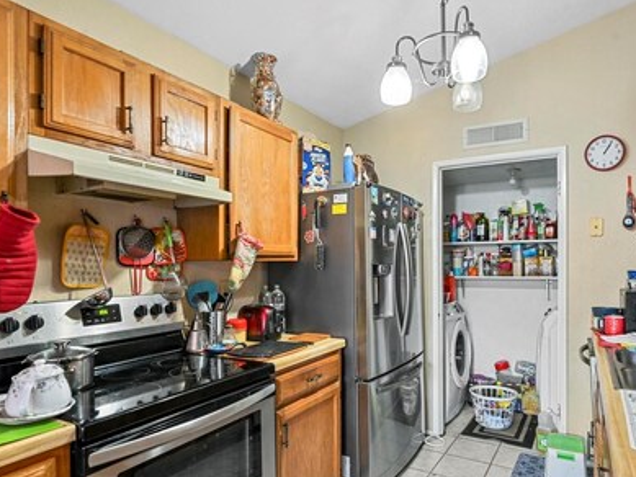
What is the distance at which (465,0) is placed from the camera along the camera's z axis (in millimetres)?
2420

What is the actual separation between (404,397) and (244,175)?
64.0 inches

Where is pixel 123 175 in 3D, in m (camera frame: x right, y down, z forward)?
(-0.62, -0.20, 1.51)

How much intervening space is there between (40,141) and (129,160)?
0.25 meters

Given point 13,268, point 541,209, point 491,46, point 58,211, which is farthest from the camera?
point 541,209

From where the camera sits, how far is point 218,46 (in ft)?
7.89

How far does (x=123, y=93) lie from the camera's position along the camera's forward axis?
5.74 ft

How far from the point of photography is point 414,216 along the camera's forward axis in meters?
2.99

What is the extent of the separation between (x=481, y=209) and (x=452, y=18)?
188cm

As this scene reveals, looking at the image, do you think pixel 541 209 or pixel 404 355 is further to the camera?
pixel 541 209

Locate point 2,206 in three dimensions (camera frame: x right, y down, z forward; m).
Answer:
(-0.85, -0.08, 1.30)

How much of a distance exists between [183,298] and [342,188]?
999 mm

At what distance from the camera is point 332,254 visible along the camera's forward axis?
2.45 meters

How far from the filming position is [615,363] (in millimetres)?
1657

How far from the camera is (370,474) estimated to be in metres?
2.30

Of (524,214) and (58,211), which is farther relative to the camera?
(524,214)

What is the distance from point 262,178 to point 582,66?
220 centimetres

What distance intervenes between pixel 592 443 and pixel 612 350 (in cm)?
62

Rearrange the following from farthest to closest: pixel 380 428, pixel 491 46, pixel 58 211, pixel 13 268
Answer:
pixel 491 46
pixel 380 428
pixel 58 211
pixel 13 268

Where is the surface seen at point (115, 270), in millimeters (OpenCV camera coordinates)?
(-863, 145, 1995)

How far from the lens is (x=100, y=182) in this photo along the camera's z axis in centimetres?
161

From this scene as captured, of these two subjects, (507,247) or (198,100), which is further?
(507,247)

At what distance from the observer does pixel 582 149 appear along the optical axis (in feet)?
9.11
